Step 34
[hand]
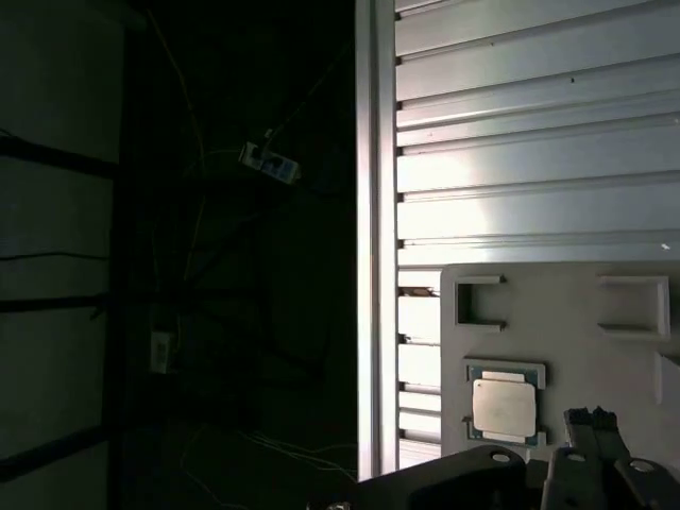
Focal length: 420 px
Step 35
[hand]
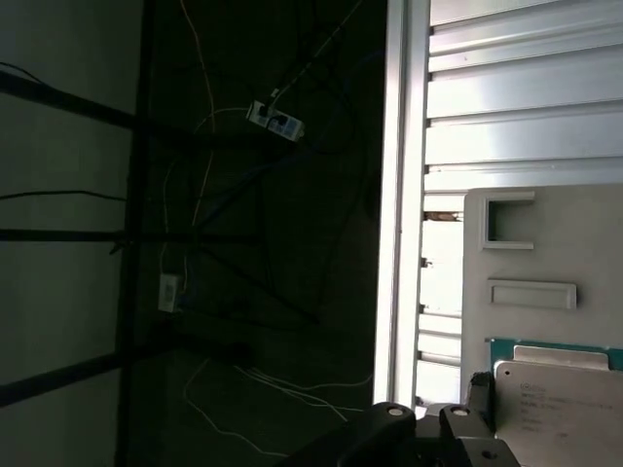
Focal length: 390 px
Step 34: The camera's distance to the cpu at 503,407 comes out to 267 millimeters.
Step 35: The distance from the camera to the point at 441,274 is 288 millimeters.
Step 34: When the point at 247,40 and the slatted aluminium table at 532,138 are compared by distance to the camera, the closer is the slatted aluminium table at 532,138.
